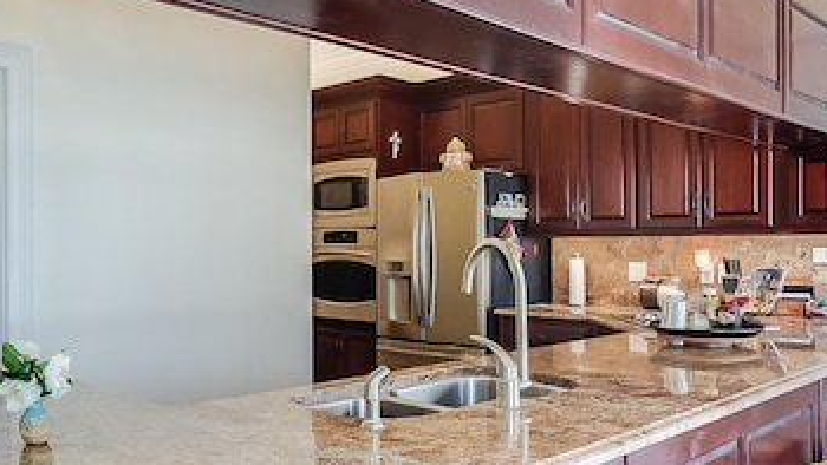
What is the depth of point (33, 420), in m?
1.41
